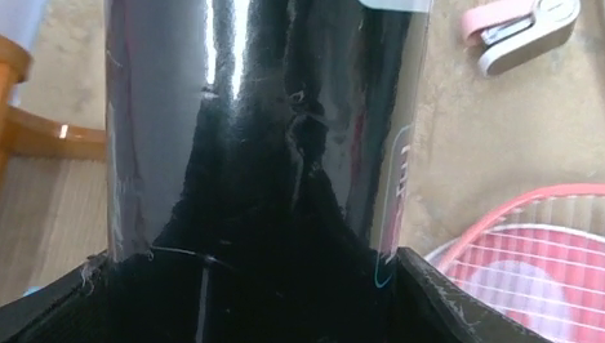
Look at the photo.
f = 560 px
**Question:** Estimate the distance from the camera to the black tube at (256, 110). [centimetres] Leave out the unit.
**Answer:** 9.3

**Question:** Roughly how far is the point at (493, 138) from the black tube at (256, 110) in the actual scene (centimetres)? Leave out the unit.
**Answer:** 28.4

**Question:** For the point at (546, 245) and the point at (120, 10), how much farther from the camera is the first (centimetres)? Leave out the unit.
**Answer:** 20.6

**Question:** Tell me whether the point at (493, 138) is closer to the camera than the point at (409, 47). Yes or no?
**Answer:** No

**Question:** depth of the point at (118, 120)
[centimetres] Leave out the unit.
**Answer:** 10.3

